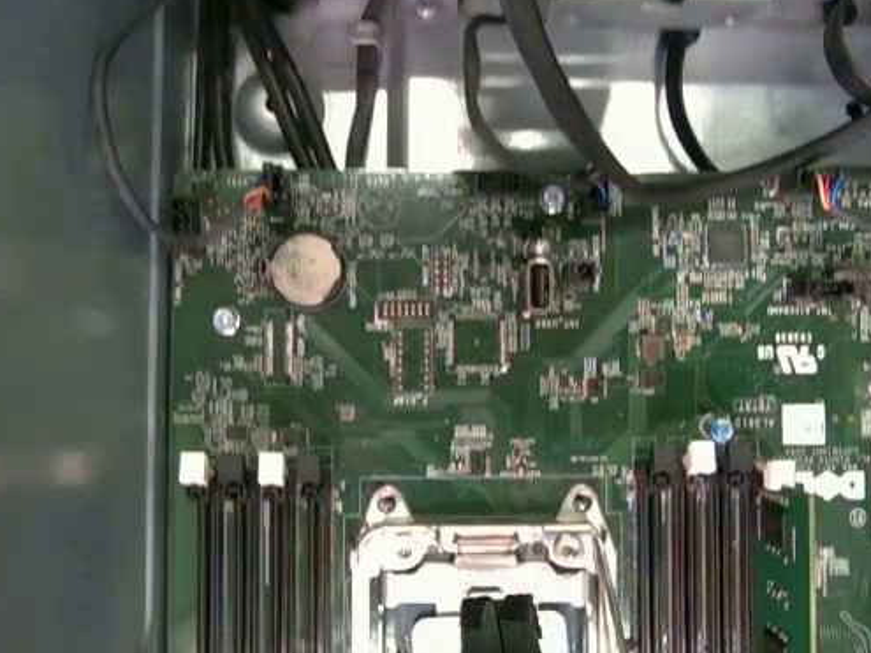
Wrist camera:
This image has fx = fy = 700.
1. In image coordinates where y increases downward, which object has the bigger y value: the round silver coin-cell battery located at column 305, row 268 or the square metal-framed processor socket?
The square metal-framed processor socket
2. From the camera's viewpoint, should the square metal-framed processor socket be moved left or right to close the sideways gap to the round silver coin-cell battery located at column 305, row 268?
Left
3. With x counting up from the image's left edge, would assigning the round silver coin-cell battery located at column 305, row 268's x to the square metal-framed processor socket by mistake give an x that is too small or too large?
Too small
